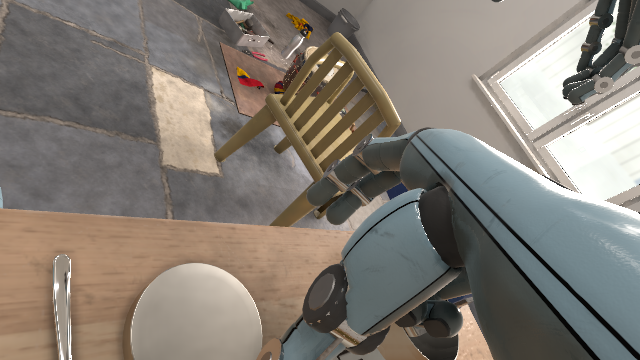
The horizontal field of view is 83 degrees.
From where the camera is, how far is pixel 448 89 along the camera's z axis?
3.317 metres

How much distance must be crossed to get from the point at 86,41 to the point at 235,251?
1.614m

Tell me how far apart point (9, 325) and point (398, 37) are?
13.258 feet

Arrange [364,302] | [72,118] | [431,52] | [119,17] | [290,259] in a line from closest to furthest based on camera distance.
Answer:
[364,302]
[290,259]
[72,118]
[119,17]
[431,52]

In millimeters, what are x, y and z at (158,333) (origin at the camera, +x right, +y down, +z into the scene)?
(-101, 96, 226)

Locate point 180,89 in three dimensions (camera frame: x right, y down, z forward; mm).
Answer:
(-672, -436, 1740)

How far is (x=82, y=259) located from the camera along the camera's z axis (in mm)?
230

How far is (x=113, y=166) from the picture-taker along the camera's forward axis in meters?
1.274

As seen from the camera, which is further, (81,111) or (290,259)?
(81,111)

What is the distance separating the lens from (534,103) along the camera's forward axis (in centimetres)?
442.1

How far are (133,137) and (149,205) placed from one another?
0.302 metres

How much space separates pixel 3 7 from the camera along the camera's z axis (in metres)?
1.316

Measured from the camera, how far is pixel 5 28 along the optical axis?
1.276m

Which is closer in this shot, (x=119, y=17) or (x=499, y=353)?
(x=499, y=353)

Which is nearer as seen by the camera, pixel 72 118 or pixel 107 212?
pixel 107 212

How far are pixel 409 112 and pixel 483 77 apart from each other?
71.7cm

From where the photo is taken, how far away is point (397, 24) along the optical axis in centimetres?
381.4

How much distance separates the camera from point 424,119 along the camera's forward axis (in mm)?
3439

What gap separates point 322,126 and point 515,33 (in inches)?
99.18

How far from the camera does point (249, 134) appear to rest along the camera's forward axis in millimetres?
1533

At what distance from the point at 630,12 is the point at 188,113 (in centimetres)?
163.1

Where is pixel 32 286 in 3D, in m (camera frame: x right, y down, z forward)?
(-0.163, 0.060, 0.205)

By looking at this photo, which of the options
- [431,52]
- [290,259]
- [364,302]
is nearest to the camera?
[364,302]
